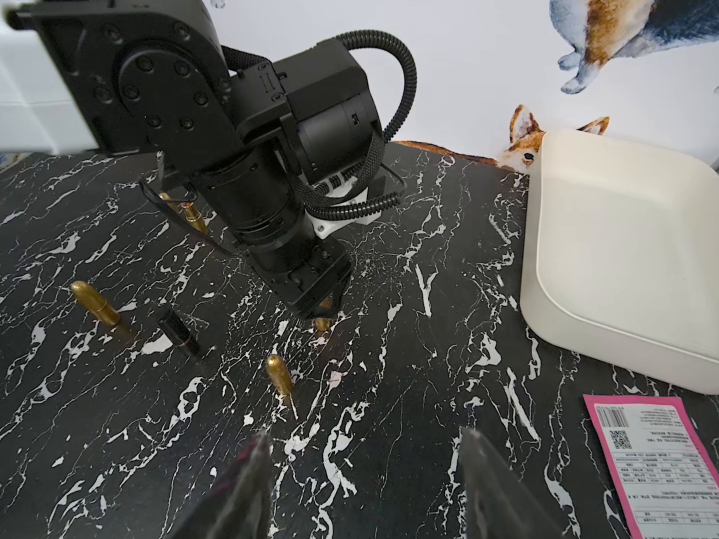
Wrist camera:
Only counting the approach direction, the gold cap at (85, 293) is forward of the fingertip plane by 250 millimeters.
I need to move sideways to line up with the gold cap at (85, 293), and the move is 316 millimeters to the left.
